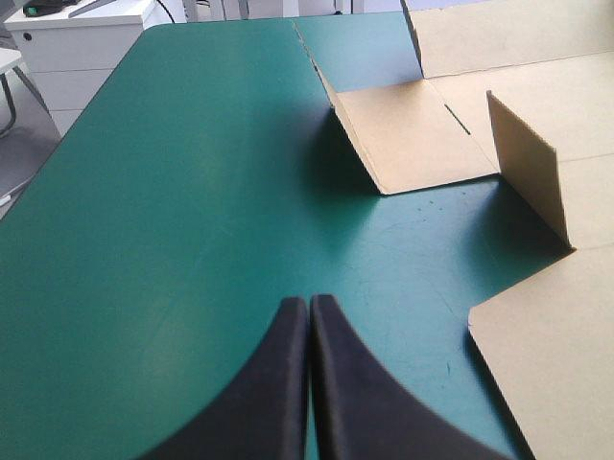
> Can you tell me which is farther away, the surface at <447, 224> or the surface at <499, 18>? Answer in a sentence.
The surface at <499, 18> is deeper.
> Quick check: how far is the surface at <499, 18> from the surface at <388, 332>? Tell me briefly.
Best guess: 0.434 m.
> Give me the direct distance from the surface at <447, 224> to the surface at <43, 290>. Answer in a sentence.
I'd say 0.297 m.
